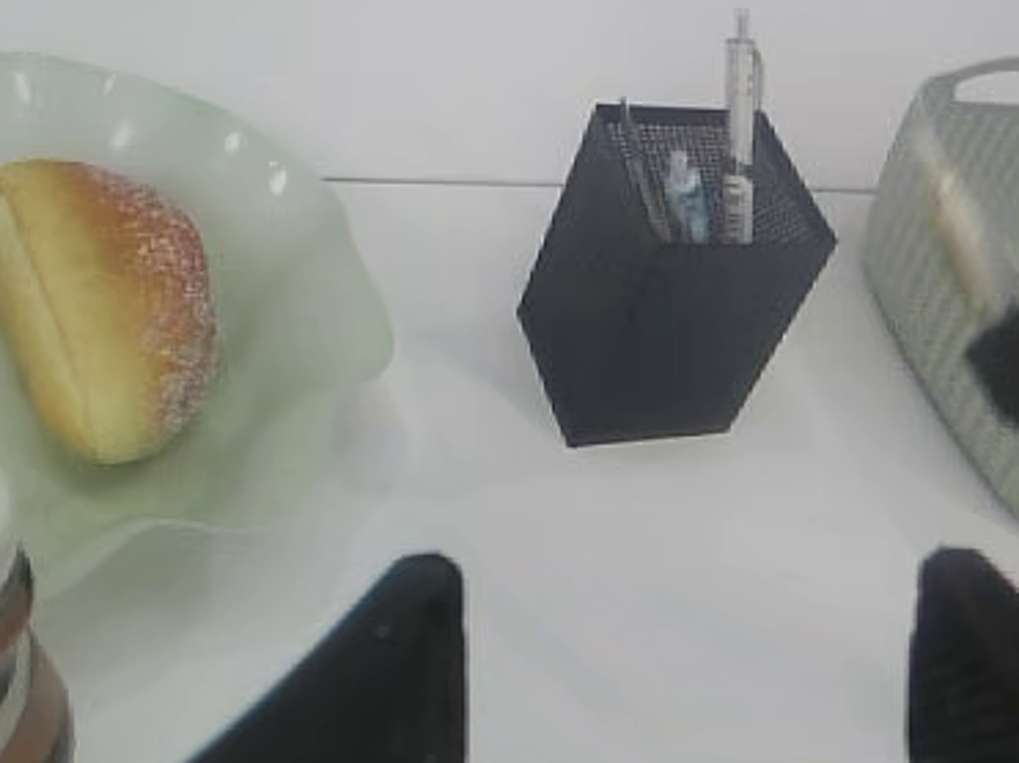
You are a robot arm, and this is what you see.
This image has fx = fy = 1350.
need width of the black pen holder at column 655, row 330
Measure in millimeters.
95 millimeters
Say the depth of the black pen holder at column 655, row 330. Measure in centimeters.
46.6 centimeters
